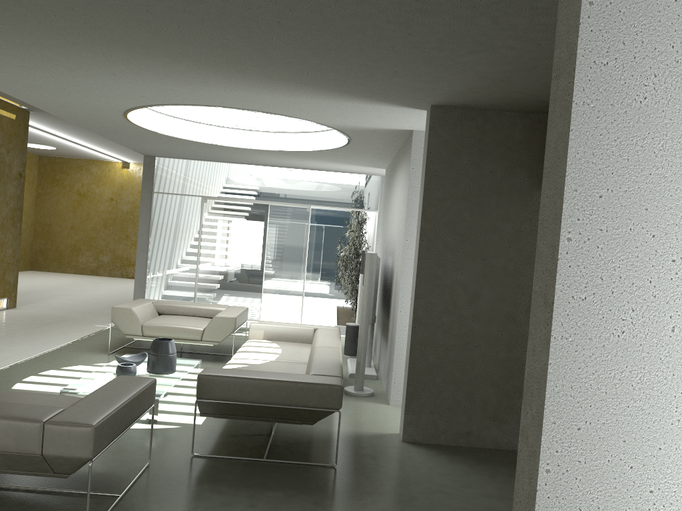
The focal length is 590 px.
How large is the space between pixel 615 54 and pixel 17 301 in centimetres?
1117

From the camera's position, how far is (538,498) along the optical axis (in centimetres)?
178

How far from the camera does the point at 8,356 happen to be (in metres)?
6.47

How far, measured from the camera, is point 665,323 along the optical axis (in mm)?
1769

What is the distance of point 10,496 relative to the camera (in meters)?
3.28

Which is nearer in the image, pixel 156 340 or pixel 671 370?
pixel 671 370

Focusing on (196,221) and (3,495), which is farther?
(196,221)

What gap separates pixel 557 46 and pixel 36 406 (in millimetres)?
2935

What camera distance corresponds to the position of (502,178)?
4703 millimetres

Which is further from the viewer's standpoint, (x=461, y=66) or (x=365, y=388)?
(x=365, y=388)

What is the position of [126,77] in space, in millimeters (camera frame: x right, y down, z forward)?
(-1675, -1389, 4606)

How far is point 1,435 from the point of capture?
2860mm

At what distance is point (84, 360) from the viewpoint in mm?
6605

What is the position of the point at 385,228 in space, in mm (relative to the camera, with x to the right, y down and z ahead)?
(605, -363, 7946)

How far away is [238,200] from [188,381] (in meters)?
4.19

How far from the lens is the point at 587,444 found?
178cm

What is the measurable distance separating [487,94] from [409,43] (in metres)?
1.13

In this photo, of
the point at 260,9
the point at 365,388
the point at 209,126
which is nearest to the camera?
the point at 260,9

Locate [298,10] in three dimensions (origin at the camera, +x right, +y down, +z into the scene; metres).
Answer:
(-0.21, -1.23, 2.96)

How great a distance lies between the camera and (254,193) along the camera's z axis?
969cm

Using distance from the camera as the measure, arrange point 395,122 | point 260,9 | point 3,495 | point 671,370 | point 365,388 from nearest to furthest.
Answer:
1. point 671,370
2. point 260,9
3. point 3,495
4. point 395,122
5. point 365,388

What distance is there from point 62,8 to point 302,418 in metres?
2.97

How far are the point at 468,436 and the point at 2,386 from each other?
4147 millimetres
